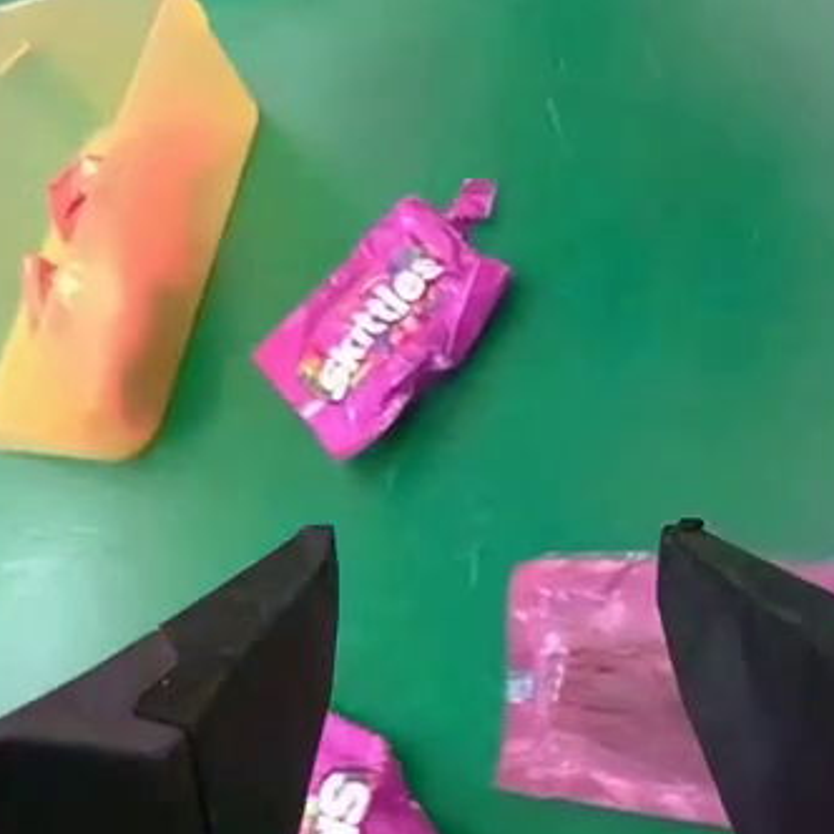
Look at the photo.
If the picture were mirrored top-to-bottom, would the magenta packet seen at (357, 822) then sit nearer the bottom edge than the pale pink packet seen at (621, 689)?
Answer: no
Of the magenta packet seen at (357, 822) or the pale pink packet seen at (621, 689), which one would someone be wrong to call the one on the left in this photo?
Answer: the pale pink packet
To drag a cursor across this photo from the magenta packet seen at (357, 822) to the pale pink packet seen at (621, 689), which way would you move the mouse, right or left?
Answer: right
